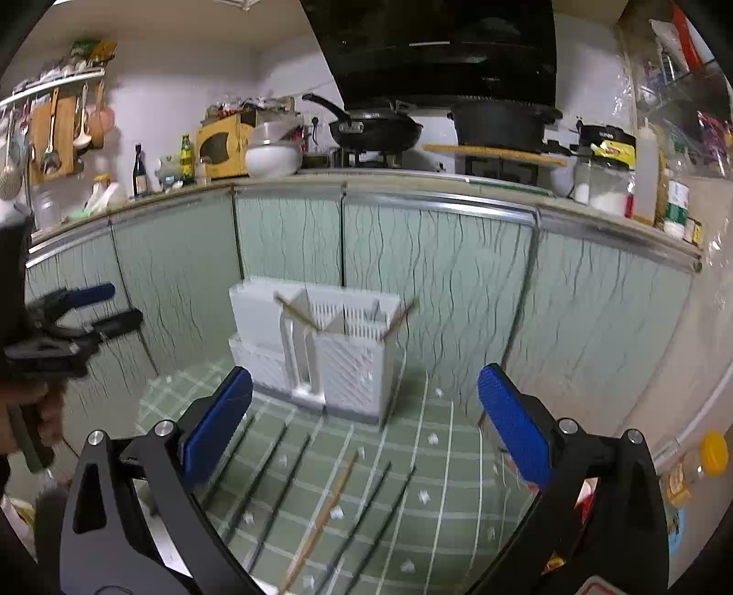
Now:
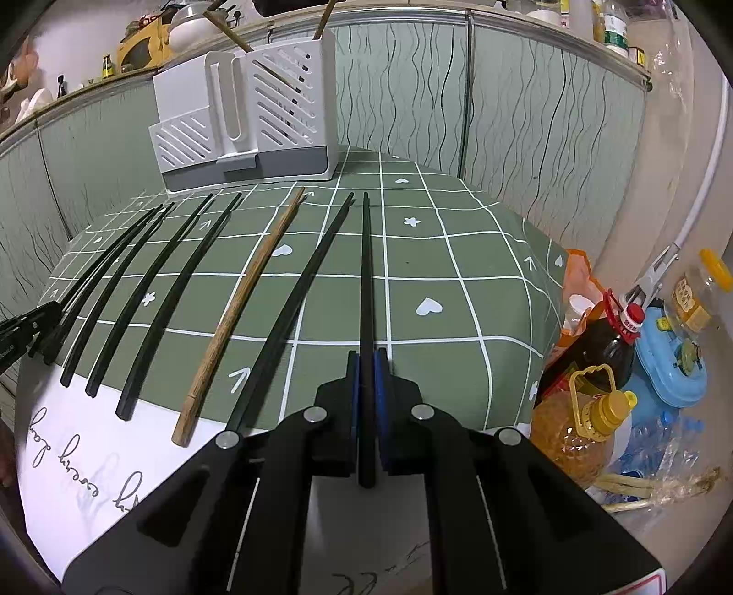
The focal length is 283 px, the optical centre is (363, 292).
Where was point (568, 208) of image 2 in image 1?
[594, 397]
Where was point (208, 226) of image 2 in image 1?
[286, 464]
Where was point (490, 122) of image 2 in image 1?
[536, 329]
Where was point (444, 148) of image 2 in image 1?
[491, 346]
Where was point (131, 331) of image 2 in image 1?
[240, 538]
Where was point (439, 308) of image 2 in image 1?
[412, 567]
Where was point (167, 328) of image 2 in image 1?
[265, 544]
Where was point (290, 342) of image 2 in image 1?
[335, 572]
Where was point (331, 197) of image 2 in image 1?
[376, 457]
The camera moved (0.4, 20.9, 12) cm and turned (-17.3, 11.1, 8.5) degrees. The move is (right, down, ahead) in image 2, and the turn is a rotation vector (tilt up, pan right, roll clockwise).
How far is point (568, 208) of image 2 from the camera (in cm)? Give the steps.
Match in image 1: (594, 397)
Lens distortion: too large to triangulate
Estimated depth ≈ 50.8 cm
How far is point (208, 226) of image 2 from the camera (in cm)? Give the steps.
Match in image 1: (286, 464)
Lens distortion: too large to triangulate
Estimated depth ≈ 23.1 cm
